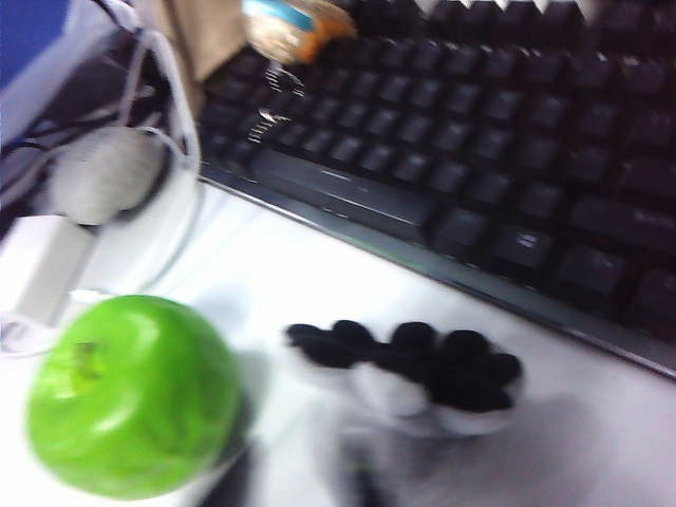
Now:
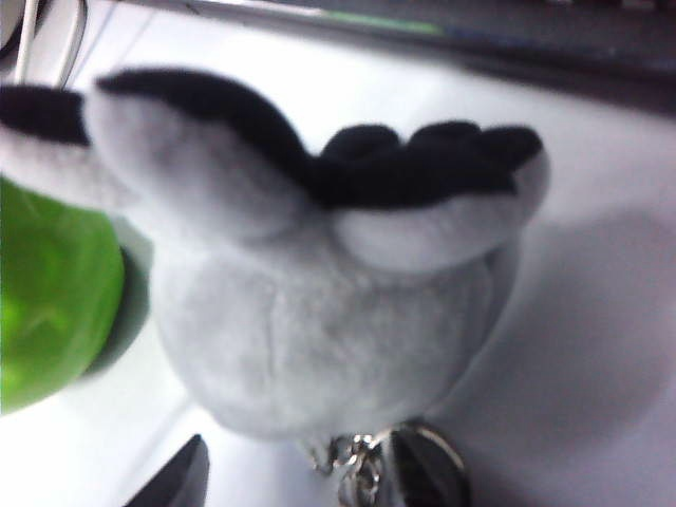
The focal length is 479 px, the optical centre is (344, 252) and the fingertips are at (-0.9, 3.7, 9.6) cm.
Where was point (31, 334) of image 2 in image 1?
[202, 442]
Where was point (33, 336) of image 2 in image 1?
[202, 443]
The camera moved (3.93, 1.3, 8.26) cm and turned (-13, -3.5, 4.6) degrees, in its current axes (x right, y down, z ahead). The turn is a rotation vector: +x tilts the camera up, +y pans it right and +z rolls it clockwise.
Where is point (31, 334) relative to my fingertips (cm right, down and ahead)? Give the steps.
Match in image 1: (202, 442)
Lens distortion: small
With the camera's turn undone = (202, 442) rotated by (13, 3.5, -4.6) degrees = (251, 332)
Parallax in x = 251 - 31 = 220 px
Pixels from centre = 251 - 344 = -93 px
Depth = (focal length * move right - pixels from centre * move ahead) / parallax = (479 * 3.93 - (-93) * 8.26) / 220 = (1882.47 - (-768.18)) / 220 = 2650.65 / 220 = 12.0 cm
Right of the camera = (x - centre x) * depth / focal length = (31 - 344) * 12.0 / 479 = -7.8 cm
Down from the camera = (y - centre y) * depth / focal length = (334 - 252) * 12.0 / 479 = 2.1 cm
From the fingertips = (right, down, depth) - fingertips = (-7.8, 2.1, 12.0) - (-0.9, 3.7, 9.6) = (-6.9, -1.6, 2.4) cm
Between the fingers? no
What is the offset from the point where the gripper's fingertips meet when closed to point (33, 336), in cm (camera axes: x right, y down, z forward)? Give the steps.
Match in image 1: (202, 443)
Lens distortion: small
With the camera's turn undone = (202, 443) rotated by (13, 3.5, -4.6) degrees = (251, 332)
Parallax in x = 251 - 33 = 218 px
Pixels from centre = 251 - 344 = -93 px
Depth = (focal length * move right - pixels from centre * move ahead) / parallax = (479 * 3.93 - (-93) * 8.26) / 218 = (1882.47 - (-768.18)) / 218 = 2650.65 / 218 = 12.2 cm
Right of the camera = (x - centre x) * depth / focal length = (33 - 344) * 12.2 / 479 = -7.9 cm
Down from the camera = (y - centre y) * depth / focal length = (336 - 252) * 12.2 / 479 = 2.1 cm
From the fingertips = (right, down, depth) - fingertips = (-7.9, 2.1, 12.2) - (-0.9, 3.7, 9.6) = (-7.0, -1.6, 2.6) cm
Between the fingers? no
